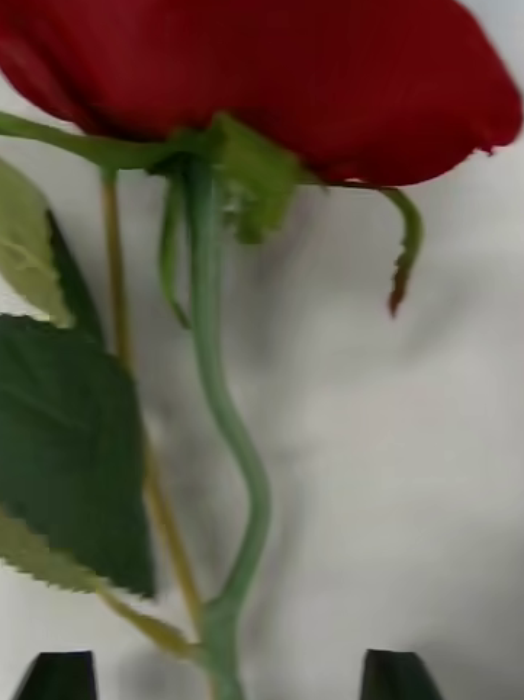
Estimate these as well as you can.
- I need the actual distance from the rose stem @ (259,503) to the spot at pixel (250,452), not the on-screen one. No need to be exact.
- 0.01 m
- Estimate the true distance between the spot at pixel (476,501) and the spot at pixel (251,376).
(A) 0.05 m (B) 0.04 m
- A
- Depth reading at the rose stem @ (259,503)?
(A) 0.22 m (B) 0.12 m
- B
- what is distance of the spot at pixel (471,567) to the camera
(A) 0.26 m (B) 0.12 m
- B
- How far does the spot at pixel (476,510) lie from the point of view of this shot?
(A) 0.12 m (B) 0.22 m (C) 0.41 m (D) 0.75 m
- A
- What's the range from the camera to the spot at pixel (251,376)?
(A) 0.06 m (B) 0.13 m
- B
- What's the straight distance from the spot at pixel (156,510) over to the spot at pixel (471,567)?
(A) 0.16 m (B) 0.10 m (C) 0.07 m
- C
